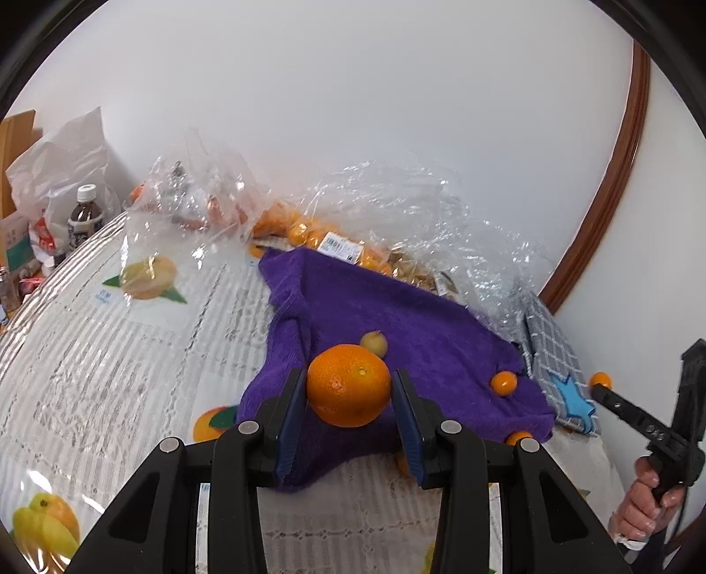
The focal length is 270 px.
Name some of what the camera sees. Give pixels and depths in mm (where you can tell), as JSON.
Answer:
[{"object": "small orange", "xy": [504, 382], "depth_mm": 286}, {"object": "dark bottle", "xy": [85, 218]}, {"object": "small yellow-green fruit", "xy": [373, 343]}, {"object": "purple towel", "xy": [419, 335], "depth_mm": 333}]

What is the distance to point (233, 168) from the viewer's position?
273mm

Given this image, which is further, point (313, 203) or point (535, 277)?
point (535, 277)

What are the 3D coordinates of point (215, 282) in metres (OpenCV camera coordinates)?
(-0.134, -0.023, 0.249)

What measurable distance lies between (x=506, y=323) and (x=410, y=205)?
0.254m

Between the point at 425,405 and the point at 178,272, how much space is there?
9.97 inches

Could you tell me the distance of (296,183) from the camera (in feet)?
1.331

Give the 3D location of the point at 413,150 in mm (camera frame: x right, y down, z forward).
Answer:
(114, -275, 419)

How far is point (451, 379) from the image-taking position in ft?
0.932

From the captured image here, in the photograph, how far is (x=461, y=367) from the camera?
0.315m

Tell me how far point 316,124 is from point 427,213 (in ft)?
0.792

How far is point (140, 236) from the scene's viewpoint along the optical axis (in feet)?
0.626

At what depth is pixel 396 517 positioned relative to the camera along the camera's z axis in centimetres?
13.9

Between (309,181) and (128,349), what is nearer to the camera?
(128,349)

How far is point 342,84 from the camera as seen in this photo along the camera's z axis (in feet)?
1.098

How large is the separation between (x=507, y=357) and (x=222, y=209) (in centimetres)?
43.1

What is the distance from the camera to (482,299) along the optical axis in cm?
41.8

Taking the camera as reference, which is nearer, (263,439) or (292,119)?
(263,439)
